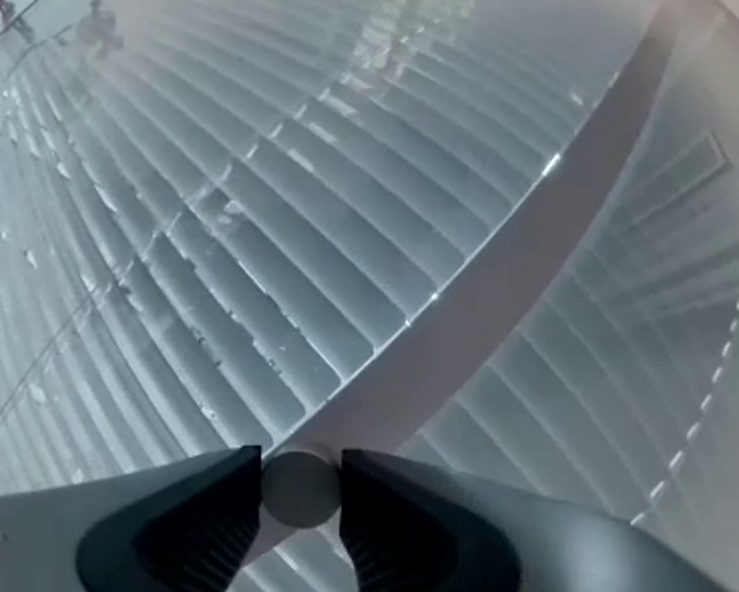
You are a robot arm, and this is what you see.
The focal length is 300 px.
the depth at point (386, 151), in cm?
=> 18.1 centimeters
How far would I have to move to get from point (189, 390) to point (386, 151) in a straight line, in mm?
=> 183 millimeters
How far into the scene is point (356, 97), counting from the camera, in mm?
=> 192 millimeters
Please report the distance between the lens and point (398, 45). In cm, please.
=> 20.8 centimeters
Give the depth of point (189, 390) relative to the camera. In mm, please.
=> 142 millimeters
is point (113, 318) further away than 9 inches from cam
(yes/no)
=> No
